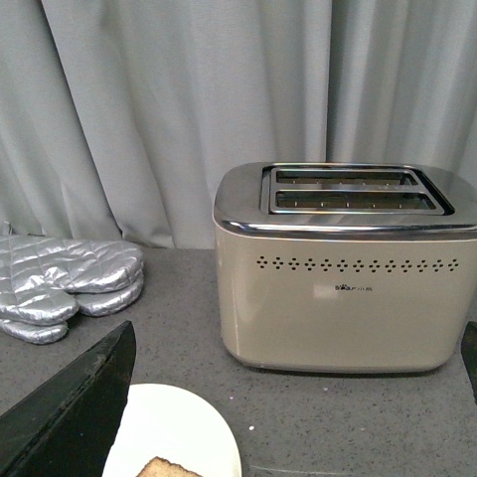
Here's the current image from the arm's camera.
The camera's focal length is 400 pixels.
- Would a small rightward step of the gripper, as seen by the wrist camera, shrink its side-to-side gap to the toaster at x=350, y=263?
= yes
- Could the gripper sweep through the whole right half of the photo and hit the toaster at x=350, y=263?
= yes
